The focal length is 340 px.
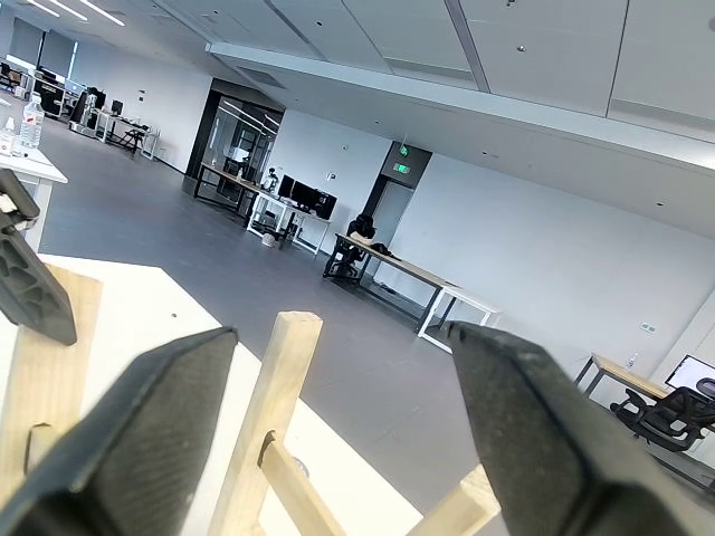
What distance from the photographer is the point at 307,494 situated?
7.83 inches

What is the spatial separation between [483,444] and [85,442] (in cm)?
7.9

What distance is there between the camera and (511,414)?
69 mm

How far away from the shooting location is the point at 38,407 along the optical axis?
21.9 cm

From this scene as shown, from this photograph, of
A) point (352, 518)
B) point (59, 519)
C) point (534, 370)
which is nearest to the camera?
point (59, 519)

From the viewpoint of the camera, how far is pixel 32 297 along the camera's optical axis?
19.1 centimetres

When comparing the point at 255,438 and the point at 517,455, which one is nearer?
the point at 517,455

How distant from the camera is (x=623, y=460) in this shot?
50mm

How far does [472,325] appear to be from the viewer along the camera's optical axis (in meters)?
0.09

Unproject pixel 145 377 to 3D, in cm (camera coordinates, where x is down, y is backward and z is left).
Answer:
(1.5, -6.4, 3.9)

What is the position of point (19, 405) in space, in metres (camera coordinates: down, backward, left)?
(0.072, -0.220, 0.219)

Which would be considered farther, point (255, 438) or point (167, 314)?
point (167, 314)

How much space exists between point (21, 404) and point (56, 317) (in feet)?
0.25

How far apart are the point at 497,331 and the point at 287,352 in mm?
145

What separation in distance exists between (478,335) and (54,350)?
24.6cm

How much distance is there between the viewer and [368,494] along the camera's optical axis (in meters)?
0.44

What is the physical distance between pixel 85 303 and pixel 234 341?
6.95 inches

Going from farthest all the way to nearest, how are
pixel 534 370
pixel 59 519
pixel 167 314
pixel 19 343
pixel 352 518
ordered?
pixel 167 314, pixel 352 518, pixel 19 343, pixel 534 370, pixel 59 519

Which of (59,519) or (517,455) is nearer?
(59,519)

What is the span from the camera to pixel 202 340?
0.267 ft

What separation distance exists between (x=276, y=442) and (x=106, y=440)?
0.18 metres

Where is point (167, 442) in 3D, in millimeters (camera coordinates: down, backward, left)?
(27, -63, 34)

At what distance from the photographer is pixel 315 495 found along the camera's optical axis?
0.659 feet
